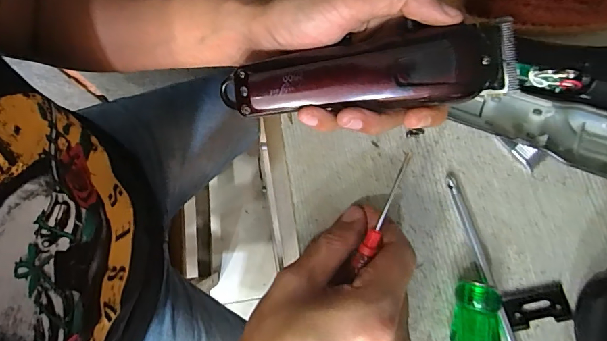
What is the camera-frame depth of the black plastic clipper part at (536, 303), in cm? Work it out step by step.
Edge pixels: (505, 312), (567, 299)
Physical size across the line of sight ≈ 4.1 cm
Size in pixels = √((567 - 505)² + (312 - 299)²) = 63 px
Focal length ≈ 390 px
Depth = focal length · physical size / size in pixels = 390 · 4.1 / 63 = 25.4 cm
